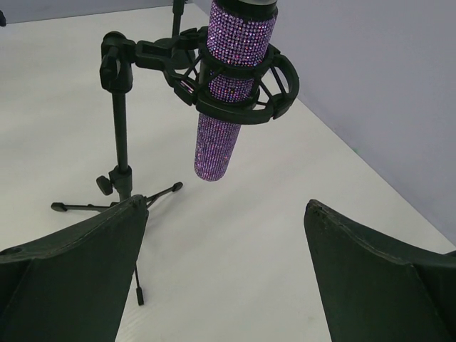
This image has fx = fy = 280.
Which direction, right or left, takes the gripper closer to the tripod at column 116, row 74?
left
is the purple glitter microphone at column 241, row 24 farther than 60 mm from the gripper fingertips, measured straight-line? Yes or no?
yes
In the direction the gripper is pointing, would moving 120 mm leave the fingertips short of the tripod at column 116, row 74? Yes or no?
no
